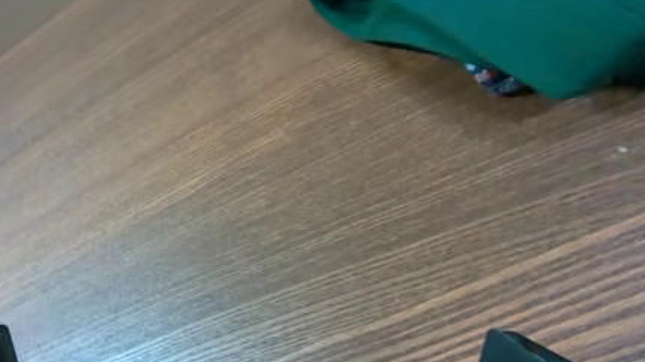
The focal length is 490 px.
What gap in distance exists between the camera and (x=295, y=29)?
0.333 metres

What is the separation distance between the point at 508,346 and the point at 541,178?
0.138m

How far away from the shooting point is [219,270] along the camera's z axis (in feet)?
0.836

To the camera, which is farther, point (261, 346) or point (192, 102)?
point (192, 102)

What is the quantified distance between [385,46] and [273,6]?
0.372 feet

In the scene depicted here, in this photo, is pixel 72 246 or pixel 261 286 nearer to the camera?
pixel 261 286

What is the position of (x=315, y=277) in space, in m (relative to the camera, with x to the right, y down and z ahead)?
(-0.004, 0.046, 0.231)

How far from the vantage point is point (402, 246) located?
0.222 m

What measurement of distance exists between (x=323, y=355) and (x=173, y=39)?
0.299 meters

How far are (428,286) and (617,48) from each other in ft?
0.377

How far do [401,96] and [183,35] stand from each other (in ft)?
0.716

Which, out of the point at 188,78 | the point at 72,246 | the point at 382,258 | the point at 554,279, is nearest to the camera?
the point at 554,279

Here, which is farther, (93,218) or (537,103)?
(93,218)

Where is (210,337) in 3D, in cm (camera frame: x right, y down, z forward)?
(-5.6, 7.8, 23.6)

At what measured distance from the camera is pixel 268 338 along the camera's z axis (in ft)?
0.734

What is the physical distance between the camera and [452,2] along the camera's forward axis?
0.229 m

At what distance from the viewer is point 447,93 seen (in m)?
0.254

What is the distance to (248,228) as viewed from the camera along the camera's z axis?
262mm

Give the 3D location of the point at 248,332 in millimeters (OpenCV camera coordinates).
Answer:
(-36, 73, 230)

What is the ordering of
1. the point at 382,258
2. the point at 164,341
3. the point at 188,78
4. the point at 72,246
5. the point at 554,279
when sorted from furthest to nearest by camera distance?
1. the point at 188,78
2. the point at 72,246
3. the point at 164,341
4. the point at 382,258
5. the point at 554,279

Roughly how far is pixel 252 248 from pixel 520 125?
0.463 ft

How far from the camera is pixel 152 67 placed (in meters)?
0.389

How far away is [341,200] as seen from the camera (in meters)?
0.247
